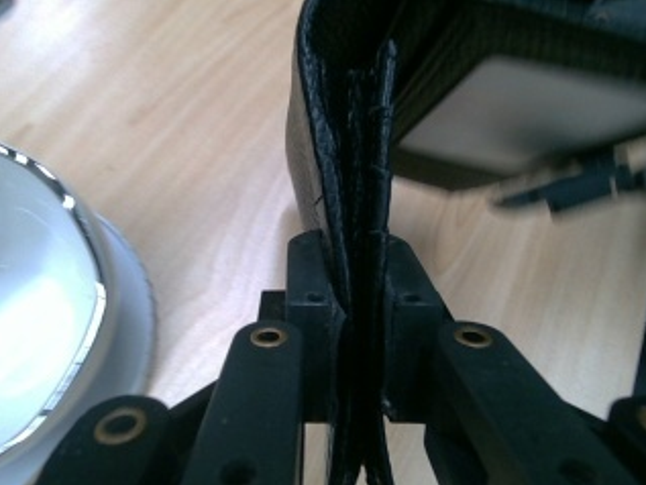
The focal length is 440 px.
Question: How far do you reckon the surface at (164, 272) is from the pale inner panel at pixel (530, 111) (centimeters)?
Answer: 20.4 cm

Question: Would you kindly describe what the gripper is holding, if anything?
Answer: The gripper is holding a dark, folded item with worn-looking edges, possibly a wallet.

Question: The surface at (469, 60) vs the surface at (164, 272): is the first one farther from the camera? Write 1 for yes and 0 for no.
Answer: 0

Question: Camera-to-pale inner panel at pixel (530, 111) range (centimeters)?
Answer: 13.3 cm

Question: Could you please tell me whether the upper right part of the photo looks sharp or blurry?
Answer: The upper right part of the photo looks blurry.

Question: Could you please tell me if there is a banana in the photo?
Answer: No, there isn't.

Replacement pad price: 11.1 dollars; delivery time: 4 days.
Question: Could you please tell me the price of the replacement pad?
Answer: 11.1 dollars

Question: Estimate depth: the surface at (349, 227). Answer in centimeters.
Answer: 9.1 cm

